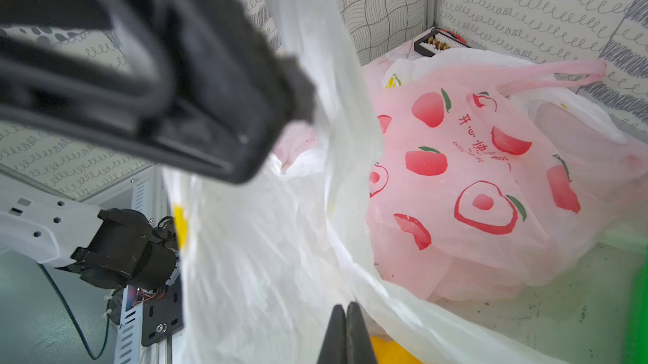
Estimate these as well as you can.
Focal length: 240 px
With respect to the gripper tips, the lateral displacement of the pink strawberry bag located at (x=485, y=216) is 158 mm to the right.
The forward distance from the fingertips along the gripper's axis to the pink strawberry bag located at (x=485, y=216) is 161 mm.
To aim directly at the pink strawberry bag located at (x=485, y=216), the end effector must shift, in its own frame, down.
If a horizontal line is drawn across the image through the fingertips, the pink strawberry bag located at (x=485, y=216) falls above it.
